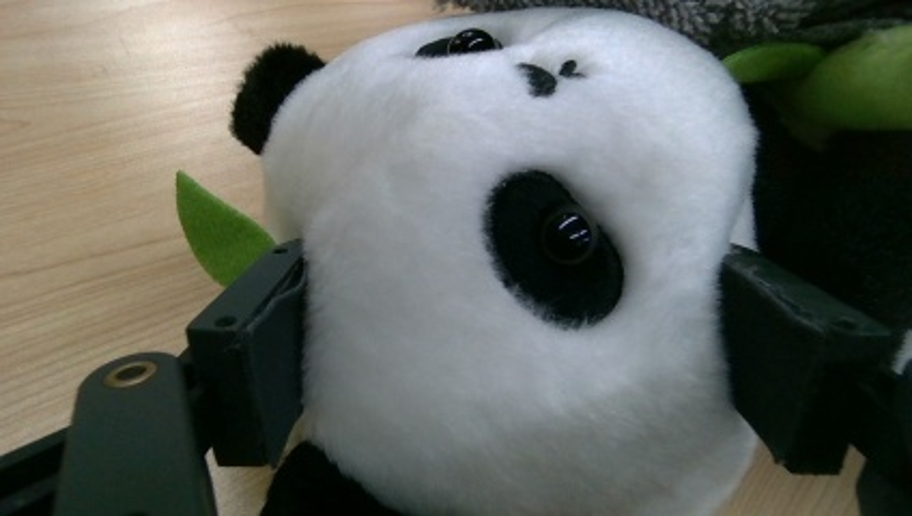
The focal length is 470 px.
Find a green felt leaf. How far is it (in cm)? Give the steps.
Pixel: (771, 61)
Endpoints: (728, 67), (822, 56)
Size in the image = sqrt((822 - 728)^2 + (67 - 56)^2) = 95 px
Real size ≈ 2.0 cm
Depth = focal length * real size / size in the image = 470 * 2.0 / 95 = 9.9 cm
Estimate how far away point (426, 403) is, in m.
0.08
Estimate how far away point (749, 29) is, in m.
0.11
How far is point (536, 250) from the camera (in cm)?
7.8
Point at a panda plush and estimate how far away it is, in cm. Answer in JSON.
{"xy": [508, 155], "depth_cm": 8.0}
